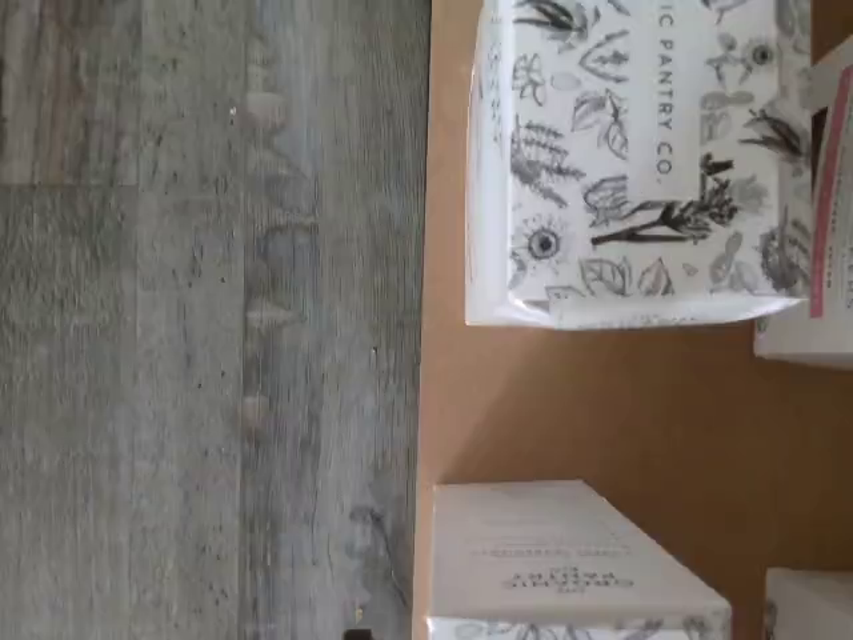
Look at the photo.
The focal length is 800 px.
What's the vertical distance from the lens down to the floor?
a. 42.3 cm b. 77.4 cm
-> a
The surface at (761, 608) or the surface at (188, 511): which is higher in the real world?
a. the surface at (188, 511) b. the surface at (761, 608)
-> b
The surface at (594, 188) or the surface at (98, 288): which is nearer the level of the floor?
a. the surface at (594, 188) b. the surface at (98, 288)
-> b
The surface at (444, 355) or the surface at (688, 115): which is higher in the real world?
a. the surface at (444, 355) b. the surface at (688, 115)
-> b
